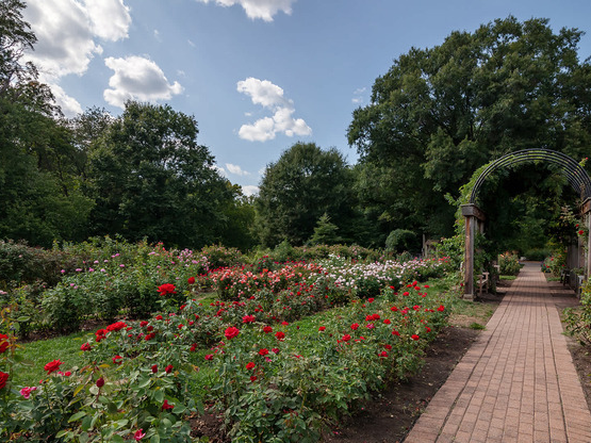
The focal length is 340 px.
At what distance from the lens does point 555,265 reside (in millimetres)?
14799

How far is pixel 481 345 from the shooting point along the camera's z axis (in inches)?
193

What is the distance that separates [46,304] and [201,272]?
5627mm

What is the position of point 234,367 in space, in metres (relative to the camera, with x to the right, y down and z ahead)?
(-0.42, 1.00, 2.31)

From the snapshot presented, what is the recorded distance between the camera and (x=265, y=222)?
26.7m

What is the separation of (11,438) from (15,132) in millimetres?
18448

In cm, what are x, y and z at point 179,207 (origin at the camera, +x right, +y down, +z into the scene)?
(-681, -84, 1958)

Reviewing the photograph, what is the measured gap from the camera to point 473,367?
3.99 meters

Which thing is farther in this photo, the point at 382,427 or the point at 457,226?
the point at 457,226

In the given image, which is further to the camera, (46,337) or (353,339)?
(46,337)

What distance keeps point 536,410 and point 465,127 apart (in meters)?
16.1

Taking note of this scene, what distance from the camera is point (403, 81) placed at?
18.2 meters

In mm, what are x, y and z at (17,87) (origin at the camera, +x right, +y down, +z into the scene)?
(-14942, -7175, 17624)

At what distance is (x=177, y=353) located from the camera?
2289mm

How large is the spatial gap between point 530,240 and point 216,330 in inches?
894

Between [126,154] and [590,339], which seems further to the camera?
[126,154]

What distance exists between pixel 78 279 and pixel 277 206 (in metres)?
20.8

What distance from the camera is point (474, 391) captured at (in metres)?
3.35

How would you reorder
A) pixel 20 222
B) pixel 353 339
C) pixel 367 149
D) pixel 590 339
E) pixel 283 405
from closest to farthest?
1. pixel 283 405
2. pixel 353 339
3. pixel 590 339
4. pixel 20 222
5. pixel 367 149

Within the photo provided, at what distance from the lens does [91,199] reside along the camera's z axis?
17.9 metres

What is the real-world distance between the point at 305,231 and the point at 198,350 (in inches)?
846

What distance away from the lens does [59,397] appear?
6.20 ft

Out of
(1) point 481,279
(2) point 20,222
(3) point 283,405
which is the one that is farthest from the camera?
(2) point 20,222
